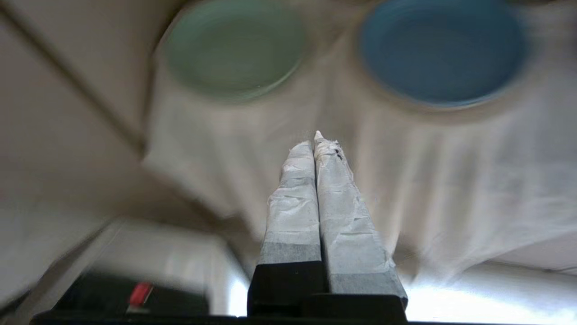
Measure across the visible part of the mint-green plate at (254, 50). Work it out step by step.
Real span ≈ 19.8 cm
Endpoints: (165, 50), (304, 50)
Apparent span = 304 − 165 = 139 px
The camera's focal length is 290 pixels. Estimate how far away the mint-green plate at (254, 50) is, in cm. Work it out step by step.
Depth = focal length × real span ÷ apparent span = 290 × 19.8 ÷ 139 = 41.3 cm
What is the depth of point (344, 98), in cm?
38.0
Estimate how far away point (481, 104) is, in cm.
31.3
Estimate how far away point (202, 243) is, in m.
0.560
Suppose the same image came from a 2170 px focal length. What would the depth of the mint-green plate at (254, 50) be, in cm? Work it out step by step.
Depth = focal length × real span ÷ apparent span = 2170 × 19.8 ÷ 139 = 309.1 cm
